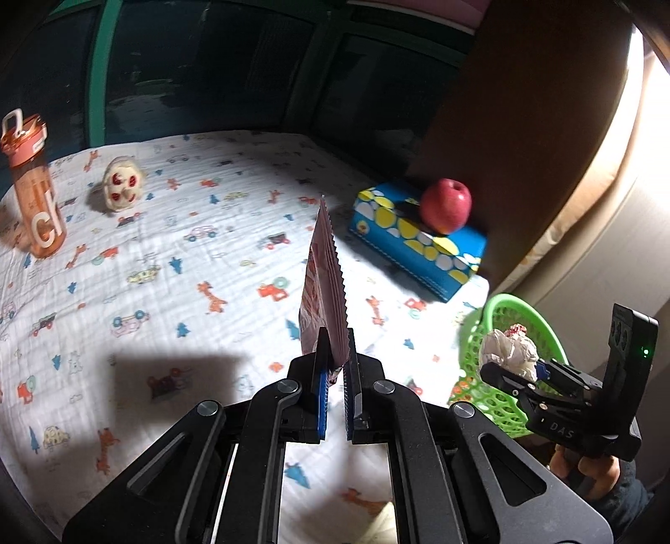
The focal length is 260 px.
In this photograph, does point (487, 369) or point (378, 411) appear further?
point (487, 369)

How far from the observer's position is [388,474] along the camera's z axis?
194 millimetres

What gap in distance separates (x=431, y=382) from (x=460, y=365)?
0.06 metres

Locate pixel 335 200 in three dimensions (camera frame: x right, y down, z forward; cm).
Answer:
(-0.4, -14.6, 52.8)

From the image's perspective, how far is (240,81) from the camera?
0.51 meters

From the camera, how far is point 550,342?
14.56 inches

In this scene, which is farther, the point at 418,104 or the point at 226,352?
the point at 418,104

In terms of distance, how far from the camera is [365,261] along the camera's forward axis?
0.42m

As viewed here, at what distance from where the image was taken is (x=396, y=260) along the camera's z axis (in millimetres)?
428

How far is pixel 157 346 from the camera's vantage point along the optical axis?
216mm

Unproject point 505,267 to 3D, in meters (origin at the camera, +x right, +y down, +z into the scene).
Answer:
(0.343, -0.006, 0.448)

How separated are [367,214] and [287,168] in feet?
0.91

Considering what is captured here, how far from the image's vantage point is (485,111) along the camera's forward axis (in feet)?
1.16

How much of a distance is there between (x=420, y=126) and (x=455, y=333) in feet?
1.67

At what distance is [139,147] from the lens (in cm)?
40.8

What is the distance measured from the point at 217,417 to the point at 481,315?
44.5 cm

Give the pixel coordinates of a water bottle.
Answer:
(35,196)

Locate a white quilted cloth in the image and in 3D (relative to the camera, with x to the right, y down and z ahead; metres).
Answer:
(176, 293), at (-0.194, 0.027, 0.267)

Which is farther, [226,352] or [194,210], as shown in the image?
[194,210]

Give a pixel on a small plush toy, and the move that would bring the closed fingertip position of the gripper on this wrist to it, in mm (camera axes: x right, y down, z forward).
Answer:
[122, 189], offset (-334, -161, 152)
